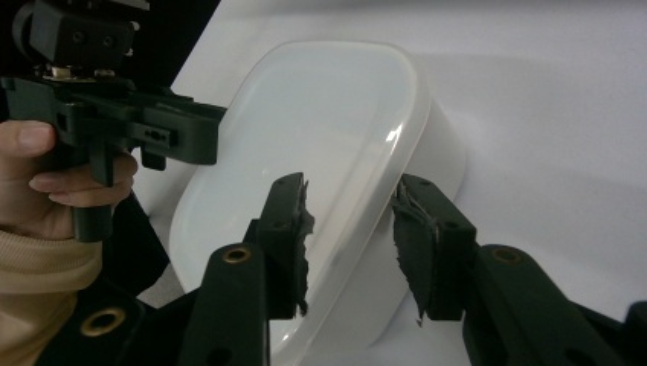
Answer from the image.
Does the point at (x=449, y=308) or the point at (x=302, y=60) sit farther from the camera?

point at (x=302, y=60)

I need to know which is nearer the camera, the point at (x=484, y=154) or the point at (x=621, y=231).

point at (x=621, y=231)

The point at (x=457, y=122) vs the point at (x=141, y=173): is the first one farther from the camera? Answer yes or no.

no

Along the viewing direction, how far away is the point at (x=60, y=96)? Measure in mm. A rough figure will do. Digits only.

161

How far is the point at (x=484, y=154) from the point at (x=60, y=96)? Measure in mm. A rough figure will do. Digits only.

203

